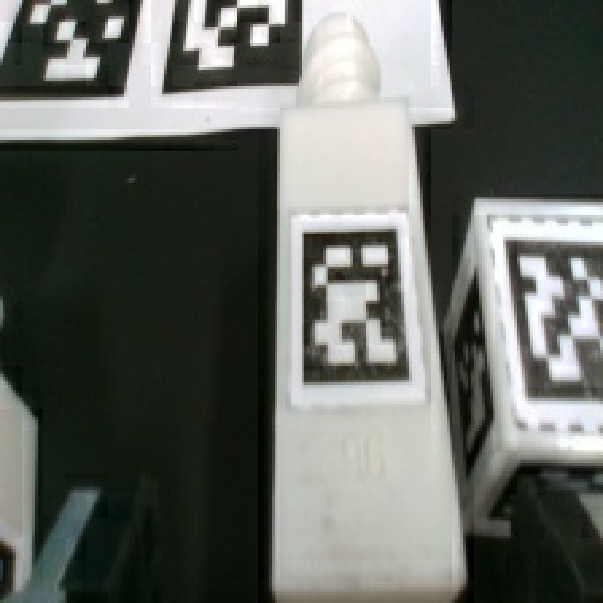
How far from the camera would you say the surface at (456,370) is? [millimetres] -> Approx. 100 millimeters.
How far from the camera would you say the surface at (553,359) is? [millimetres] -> Approx. 78 millimeters.
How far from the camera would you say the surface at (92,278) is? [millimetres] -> Approx. 122 millimeters.
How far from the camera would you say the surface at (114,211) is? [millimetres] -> Approx. 130 millimeters.
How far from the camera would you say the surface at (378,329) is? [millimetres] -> Approx. 79 millimeters.
